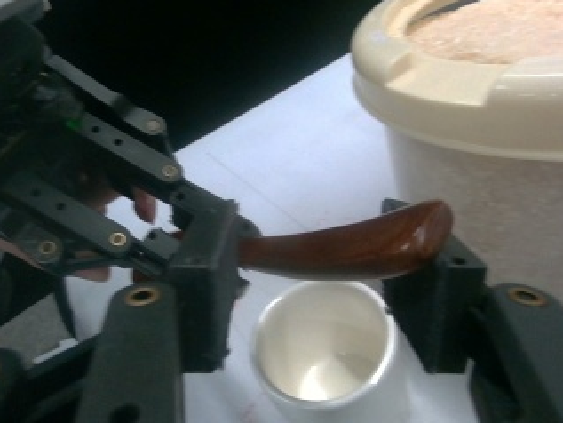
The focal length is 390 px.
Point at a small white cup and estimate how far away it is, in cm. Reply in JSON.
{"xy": [329, 359], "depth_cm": 21.7}
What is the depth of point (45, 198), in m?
0.135
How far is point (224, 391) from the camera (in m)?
0.236
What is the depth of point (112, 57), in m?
0.991
